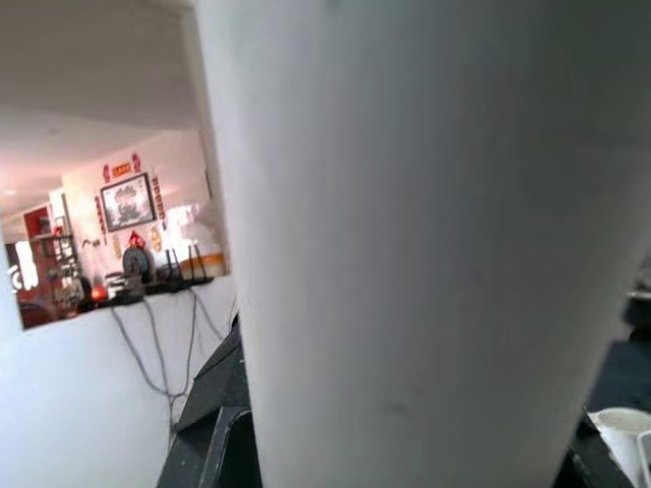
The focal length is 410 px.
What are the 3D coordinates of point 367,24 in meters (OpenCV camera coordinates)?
(0.004, -0.023, 0.043)

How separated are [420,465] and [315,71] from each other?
5.3cm

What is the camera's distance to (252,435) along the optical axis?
66 millimetres

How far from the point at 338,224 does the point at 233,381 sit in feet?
0.127

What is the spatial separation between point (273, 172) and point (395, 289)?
2.0 cm

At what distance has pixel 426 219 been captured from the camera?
46 mm

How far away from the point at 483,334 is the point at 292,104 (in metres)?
0.036

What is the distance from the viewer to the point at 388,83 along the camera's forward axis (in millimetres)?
44

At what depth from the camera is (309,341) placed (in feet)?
0.179

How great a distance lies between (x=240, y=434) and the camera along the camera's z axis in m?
0.065

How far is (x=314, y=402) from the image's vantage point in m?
0.058

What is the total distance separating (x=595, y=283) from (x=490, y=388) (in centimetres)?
1.9

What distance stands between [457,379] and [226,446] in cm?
3.6

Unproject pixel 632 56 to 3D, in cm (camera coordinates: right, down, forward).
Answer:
(3.1, -1.9, 4.3)

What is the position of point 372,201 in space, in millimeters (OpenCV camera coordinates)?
(5, -4, 47)

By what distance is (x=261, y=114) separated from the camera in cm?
4.9

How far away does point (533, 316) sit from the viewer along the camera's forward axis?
0.050 meters

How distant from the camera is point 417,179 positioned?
45 mm
